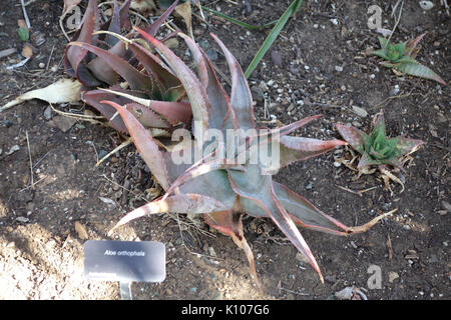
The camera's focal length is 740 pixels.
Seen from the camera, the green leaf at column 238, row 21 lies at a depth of 105.7 centimeters.
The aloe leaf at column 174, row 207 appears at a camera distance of 78.9 centimeters.
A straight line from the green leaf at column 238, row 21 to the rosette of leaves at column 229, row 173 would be 29.7 centimeters long.
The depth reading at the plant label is 79.0 centimeters.
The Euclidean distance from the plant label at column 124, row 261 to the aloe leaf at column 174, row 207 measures 7.9 centimeters.
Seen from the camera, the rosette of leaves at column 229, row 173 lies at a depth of 85.1 centimeters.
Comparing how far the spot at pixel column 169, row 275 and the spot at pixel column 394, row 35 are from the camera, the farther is the spot at pixel column 394, row 35.
